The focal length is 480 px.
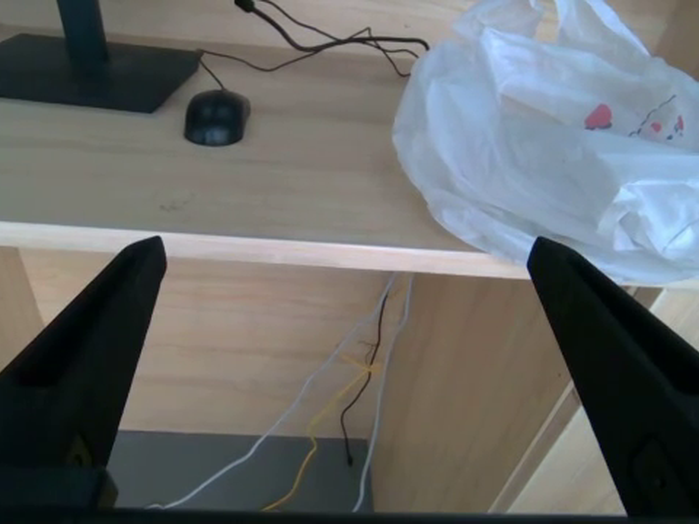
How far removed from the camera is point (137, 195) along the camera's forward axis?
0.297m

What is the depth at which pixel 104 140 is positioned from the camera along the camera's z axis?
367 millimetres

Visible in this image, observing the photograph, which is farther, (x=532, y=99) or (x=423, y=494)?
(x=423, y=494)

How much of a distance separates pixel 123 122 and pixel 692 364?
428 mm

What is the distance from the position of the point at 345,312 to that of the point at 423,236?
25.75 inches

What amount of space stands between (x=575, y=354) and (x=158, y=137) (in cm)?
36.6

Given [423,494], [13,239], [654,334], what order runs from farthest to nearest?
[423,494] > [13,239] > [654,334]

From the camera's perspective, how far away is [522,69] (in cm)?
46.3

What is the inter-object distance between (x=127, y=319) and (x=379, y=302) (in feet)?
2.695

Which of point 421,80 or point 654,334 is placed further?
point 421,80

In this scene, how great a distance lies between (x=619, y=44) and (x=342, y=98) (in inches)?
10.25

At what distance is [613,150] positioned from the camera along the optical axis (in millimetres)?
248

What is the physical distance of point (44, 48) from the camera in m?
0.509

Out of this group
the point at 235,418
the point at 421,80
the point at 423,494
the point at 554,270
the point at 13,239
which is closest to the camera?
the point at 554,270

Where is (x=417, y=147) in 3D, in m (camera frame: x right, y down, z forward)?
(0.046, -0.078, 0.333)

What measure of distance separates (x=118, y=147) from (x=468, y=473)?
21.04 inches

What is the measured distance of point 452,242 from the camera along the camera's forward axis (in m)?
0.300

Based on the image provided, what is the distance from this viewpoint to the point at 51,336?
0.274ft

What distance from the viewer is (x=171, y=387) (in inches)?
41.16

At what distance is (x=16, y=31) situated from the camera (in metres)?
0.584

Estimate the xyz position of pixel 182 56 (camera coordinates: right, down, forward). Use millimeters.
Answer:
(-196, -241, 547)

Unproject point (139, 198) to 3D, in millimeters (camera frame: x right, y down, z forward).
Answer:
(-135, -40, 296)

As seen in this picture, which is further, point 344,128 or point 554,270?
point 344,128
